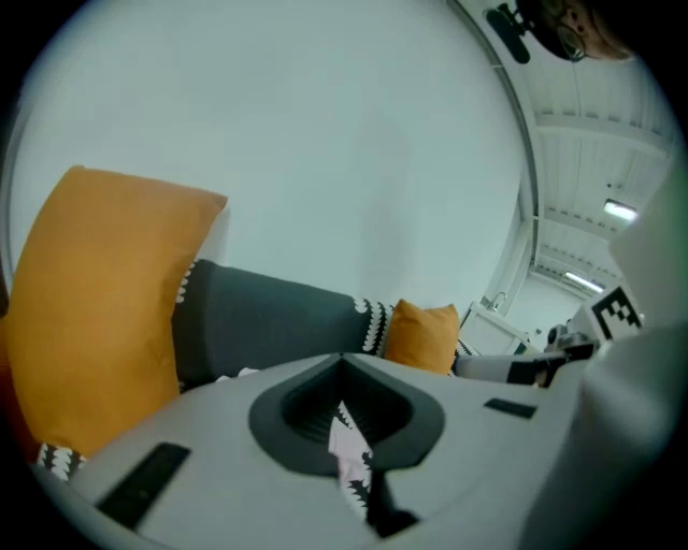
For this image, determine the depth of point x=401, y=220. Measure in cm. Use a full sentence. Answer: Point x=401, y=220 sits 48.3 centimetres from the camera.
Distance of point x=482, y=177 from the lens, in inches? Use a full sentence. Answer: The range from the camera to point x=482, y=177 is 24.6 inches.
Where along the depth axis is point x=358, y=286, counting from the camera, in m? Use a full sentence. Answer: The range from the camera to point x=358, y=286 is 0.486 metres.
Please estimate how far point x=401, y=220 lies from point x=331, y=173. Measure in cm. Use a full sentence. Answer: The direct distance between point x=401, y=220 and point x=331, y=173 works out to 25.9 centimetres.
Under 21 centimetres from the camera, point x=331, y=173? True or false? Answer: false
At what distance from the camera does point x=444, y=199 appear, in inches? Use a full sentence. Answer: Point x=444, y=199 appears at a camera distance of 21.3 inches.
